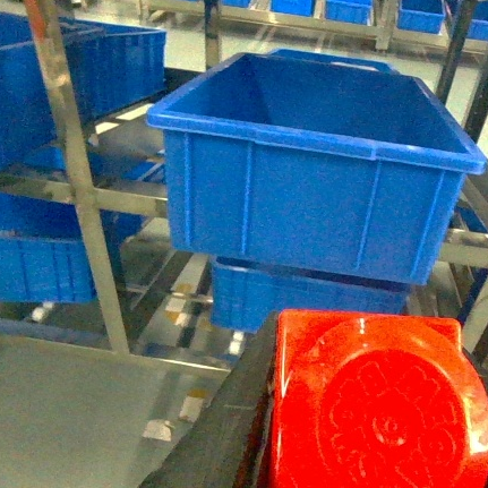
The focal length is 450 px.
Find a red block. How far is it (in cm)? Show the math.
Pixel: (382, 402)
Edges: (275, 399), (487, 399)
Size in the image = 487 - 275 = 212 px
True size ≈ 3.1 cm
Depth = focal length · true size / size in the image = 450 · 3.1 / 212 = 6.6 cm
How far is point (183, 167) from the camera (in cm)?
49.6
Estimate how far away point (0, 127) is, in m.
0.667
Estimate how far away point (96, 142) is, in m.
0.686
